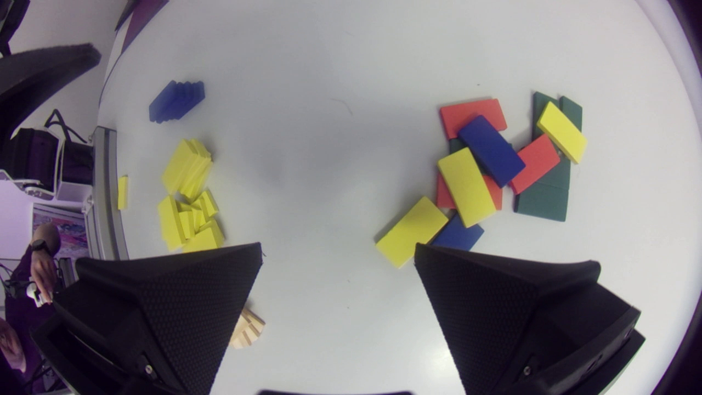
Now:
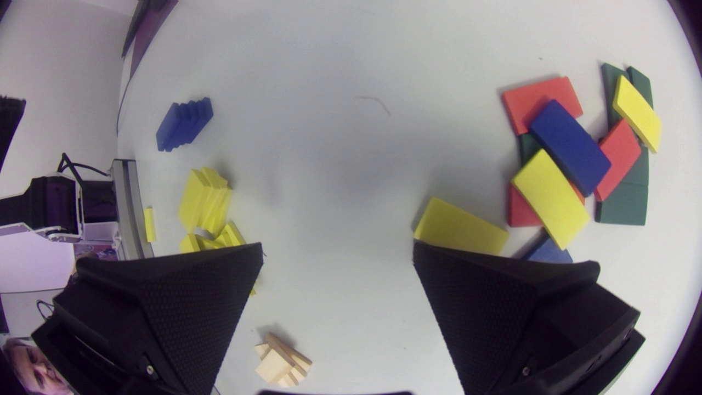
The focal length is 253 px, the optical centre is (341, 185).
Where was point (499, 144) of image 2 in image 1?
[434, 145]
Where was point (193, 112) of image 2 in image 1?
[188, 92]
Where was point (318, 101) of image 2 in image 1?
[298, 98]
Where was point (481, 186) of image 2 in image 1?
[416, 174]
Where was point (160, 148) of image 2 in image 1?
[152, 119]
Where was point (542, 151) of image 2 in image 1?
[464, 150]
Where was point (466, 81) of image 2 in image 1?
[415, 97]
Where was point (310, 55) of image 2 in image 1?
[297, 61]
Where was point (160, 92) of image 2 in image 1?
[153, 70]
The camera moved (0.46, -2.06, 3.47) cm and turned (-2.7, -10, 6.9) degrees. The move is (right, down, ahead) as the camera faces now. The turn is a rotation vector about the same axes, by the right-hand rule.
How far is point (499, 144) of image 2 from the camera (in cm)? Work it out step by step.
In image 1: (434, 145)
Lens distortion: too large to triangulate
Estimated depth ≈ 9.8 cm
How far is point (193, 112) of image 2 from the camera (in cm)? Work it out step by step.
In image 1: (188, 92)
Lens distortion: too large to triangulate
Estimated depth ≈ 17.3 cm
